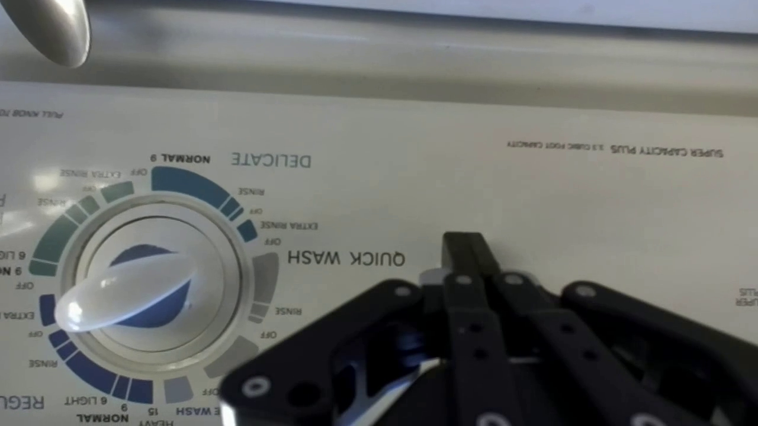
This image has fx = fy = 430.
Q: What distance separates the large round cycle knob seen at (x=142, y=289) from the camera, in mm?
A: Roughly 141 millimeters.
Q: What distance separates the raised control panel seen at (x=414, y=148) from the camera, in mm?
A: Roughly 184 millimeters.
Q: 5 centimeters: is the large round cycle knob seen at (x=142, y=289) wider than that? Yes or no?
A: Yes.
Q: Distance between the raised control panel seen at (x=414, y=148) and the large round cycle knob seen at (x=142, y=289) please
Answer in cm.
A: Roughly 11.4 centimeters.
